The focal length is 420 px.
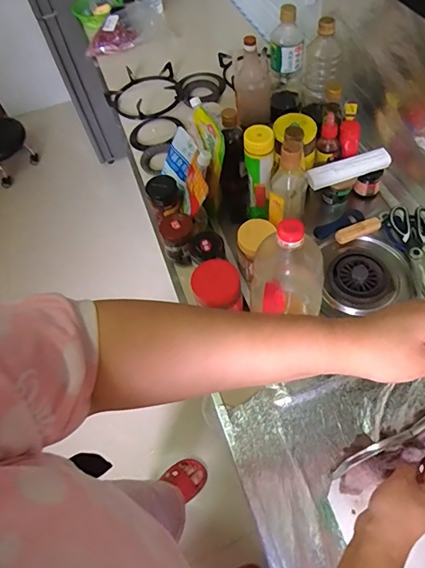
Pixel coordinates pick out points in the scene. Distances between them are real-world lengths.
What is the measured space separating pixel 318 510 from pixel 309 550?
49mm

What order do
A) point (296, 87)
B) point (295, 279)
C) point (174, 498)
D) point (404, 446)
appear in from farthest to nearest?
point (296, 87)
point (174, 498)
point (295, 279)
point (404, 446)

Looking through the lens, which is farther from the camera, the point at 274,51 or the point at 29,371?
the point at 274,51

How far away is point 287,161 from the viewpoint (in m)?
0.626

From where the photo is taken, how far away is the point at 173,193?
2.808ft

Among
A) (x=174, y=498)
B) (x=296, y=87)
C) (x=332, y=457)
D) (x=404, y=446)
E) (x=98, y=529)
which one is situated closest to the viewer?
(x=98, y=529)

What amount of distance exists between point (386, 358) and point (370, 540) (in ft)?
0.666

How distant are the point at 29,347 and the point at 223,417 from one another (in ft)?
1.463

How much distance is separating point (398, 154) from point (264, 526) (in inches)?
29.70

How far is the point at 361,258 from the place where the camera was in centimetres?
77.7

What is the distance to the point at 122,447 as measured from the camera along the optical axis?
5.271 feet

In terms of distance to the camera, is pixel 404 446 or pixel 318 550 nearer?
pixel 404 446

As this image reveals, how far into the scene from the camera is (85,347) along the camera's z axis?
0.338 metres

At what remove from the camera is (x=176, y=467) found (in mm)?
1328

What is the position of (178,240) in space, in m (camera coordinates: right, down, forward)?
(-0.064, -0.085, 0.794)

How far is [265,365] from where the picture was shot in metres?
0.350

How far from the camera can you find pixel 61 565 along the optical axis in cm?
25.9

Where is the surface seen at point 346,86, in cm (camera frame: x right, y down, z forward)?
(31.7, -46.6, 92.7)

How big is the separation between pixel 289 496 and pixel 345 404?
0.158 meters

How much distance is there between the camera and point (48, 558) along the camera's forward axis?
256 millimetres

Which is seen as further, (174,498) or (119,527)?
(174,498)

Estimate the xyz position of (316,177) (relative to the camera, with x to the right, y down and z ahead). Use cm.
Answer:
(20.7, -21.0, 79.7)

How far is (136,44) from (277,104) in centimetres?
53.6
